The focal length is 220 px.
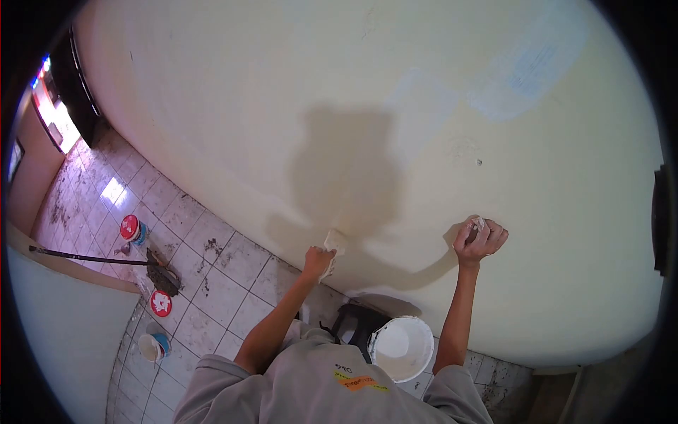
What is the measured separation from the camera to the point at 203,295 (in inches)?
45.98

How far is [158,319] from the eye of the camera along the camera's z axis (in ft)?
3.414

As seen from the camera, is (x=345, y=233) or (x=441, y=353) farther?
(x=345, y=233)

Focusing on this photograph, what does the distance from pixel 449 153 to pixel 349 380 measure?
0.345 m

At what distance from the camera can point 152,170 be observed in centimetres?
139.2

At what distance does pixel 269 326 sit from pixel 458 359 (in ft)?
1.257

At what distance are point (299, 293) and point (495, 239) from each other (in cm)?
39.0

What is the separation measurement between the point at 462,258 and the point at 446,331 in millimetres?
162

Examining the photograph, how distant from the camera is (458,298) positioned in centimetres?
37.4

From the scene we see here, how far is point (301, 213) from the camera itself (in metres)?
0.643

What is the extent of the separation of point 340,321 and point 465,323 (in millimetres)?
962

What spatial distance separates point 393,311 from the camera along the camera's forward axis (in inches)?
47.88

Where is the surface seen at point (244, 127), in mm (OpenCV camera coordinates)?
(-205, -201, 405)

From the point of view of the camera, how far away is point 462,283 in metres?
0.373

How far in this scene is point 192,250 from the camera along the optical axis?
124.5 cm

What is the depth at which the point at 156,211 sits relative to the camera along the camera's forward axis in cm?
126.2

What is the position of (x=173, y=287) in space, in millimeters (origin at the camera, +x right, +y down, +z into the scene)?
(-1127, 460, 1108)

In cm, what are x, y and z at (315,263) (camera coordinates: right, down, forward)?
(-5.1, 9.4, 46.2)

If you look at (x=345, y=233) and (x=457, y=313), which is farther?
(x=345, y=233)

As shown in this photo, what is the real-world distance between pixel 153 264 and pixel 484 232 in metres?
1.806
